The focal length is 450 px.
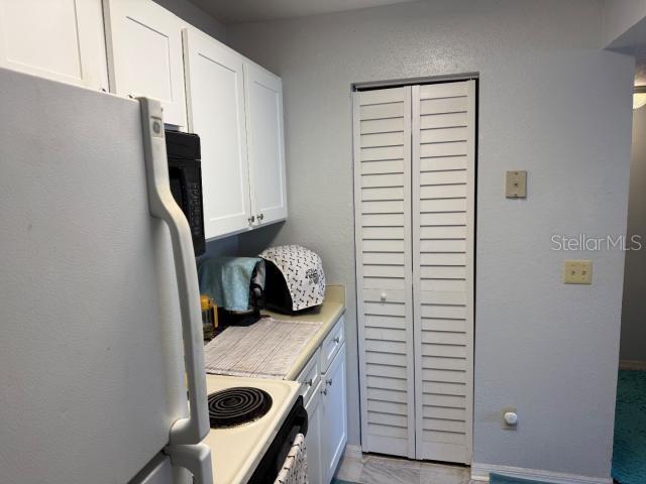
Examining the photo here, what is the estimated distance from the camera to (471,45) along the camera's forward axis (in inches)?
79.4

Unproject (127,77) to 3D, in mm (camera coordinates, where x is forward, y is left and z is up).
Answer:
(1188, 520, 440)

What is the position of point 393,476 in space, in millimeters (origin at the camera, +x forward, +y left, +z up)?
(2273, -357, -1196)

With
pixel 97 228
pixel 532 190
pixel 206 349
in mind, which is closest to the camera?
pixel 97 228

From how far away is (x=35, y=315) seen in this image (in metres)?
0.44

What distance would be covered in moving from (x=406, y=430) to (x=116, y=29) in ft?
7.20

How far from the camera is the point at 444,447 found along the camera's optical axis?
2.33m

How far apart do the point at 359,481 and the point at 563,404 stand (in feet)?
3.46

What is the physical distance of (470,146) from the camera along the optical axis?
2.09 meters

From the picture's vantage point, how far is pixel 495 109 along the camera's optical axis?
2.02 m

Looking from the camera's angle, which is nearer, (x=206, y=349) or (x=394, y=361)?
(x=206, y=349)

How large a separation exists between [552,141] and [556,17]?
1.71 feet

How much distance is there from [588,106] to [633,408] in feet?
6.37

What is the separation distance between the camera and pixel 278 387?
4.50ft

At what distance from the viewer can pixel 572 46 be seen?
1910mm

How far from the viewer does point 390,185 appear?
2.21 metres

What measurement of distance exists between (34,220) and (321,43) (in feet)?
6.63

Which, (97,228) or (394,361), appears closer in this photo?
(97,228)

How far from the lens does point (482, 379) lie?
7.20 ft

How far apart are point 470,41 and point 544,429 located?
186 centimetres

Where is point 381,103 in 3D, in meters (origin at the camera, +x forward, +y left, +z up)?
(2.17, -0.28, 0.67)

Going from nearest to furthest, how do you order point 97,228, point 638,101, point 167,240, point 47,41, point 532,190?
point 97,228
point 167,240
point 47,41
point 532,190
point 638,101

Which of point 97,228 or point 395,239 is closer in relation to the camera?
point 97,228
